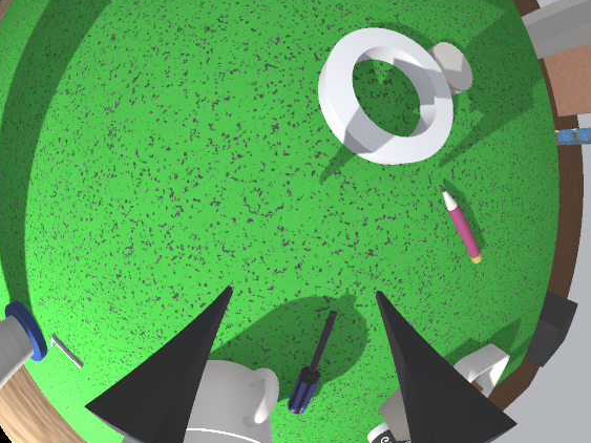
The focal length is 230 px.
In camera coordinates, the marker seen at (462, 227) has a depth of 18.1 centimetres.
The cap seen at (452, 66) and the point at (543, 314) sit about 140.0 centimetres from each other.
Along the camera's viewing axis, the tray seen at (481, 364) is 20.8 centimetres out.
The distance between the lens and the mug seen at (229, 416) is 12.4 centimetres.
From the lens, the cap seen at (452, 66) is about 15.0 centimetres away.
